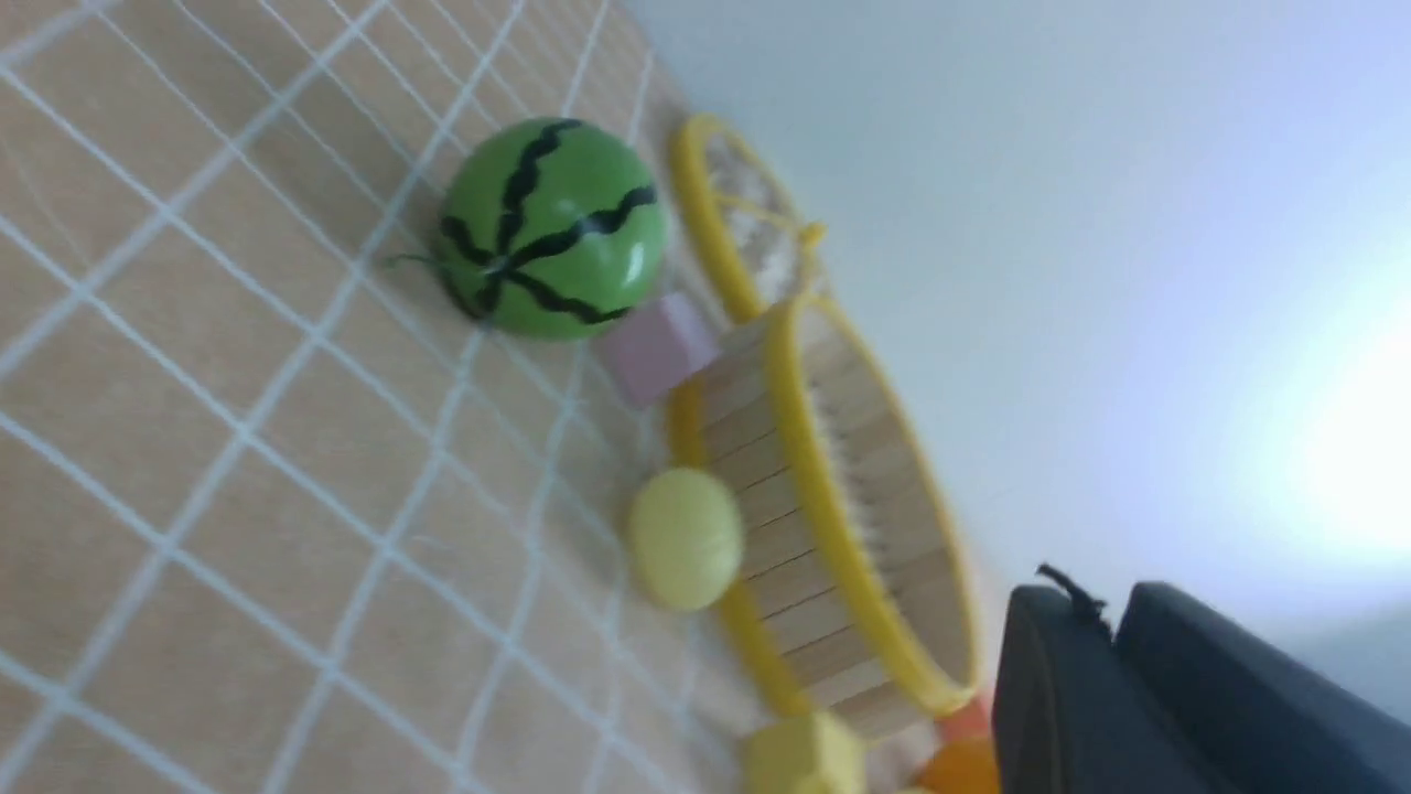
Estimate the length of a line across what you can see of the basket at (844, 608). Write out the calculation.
True span ≈ 19.8 cm
Opposite edges: (735, 331), (902, 727)
Apparent span = √((902 − 735)² + (727 − 331)²) = 430 px
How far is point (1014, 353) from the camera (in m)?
0.88
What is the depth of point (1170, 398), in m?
0.91
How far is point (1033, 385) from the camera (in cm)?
90.4
